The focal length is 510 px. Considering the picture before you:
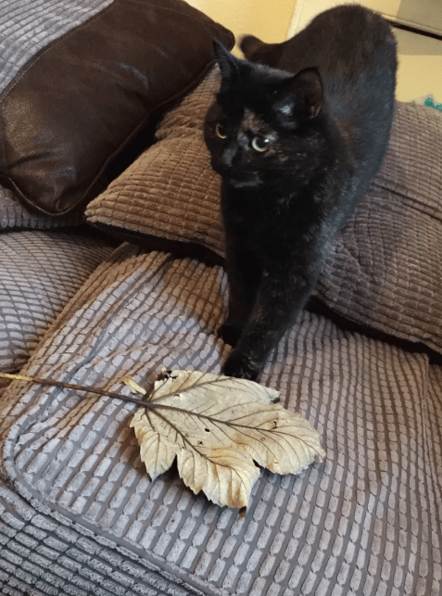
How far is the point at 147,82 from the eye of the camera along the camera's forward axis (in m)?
1.01

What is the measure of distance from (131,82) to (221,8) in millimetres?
788

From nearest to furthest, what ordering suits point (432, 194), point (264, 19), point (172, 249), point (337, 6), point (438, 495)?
1. point (438, 495)
2. point (172, 249)
3. point (432, 194)
4. point (337, 6)
5. point (264, 19)

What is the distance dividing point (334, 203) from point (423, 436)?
329 millimetres

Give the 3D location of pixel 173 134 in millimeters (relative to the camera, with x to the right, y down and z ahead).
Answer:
(-91, -314, 982)

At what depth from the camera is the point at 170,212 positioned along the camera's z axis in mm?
811

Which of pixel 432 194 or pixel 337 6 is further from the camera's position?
pixel 337 6

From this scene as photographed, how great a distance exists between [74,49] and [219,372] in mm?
693

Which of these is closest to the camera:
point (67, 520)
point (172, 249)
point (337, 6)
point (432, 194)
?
point (67, 520)

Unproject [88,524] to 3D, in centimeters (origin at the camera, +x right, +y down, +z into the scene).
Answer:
(-11, 19, 43)

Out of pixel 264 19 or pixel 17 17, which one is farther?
pixel 264 19

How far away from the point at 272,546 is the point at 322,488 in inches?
3.4

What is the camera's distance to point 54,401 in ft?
1.67

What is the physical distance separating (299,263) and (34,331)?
372 mm

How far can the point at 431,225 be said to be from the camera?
3.09 ft

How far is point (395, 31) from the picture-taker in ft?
4.32

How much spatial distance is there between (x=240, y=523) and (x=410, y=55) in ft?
4.33

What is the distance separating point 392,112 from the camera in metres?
1.04

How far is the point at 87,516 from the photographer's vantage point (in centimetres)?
43

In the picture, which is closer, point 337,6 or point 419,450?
point 419,450

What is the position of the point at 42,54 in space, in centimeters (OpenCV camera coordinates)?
(-33, -45, 93)

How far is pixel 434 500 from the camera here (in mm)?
558

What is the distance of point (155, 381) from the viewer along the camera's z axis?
0.55 m
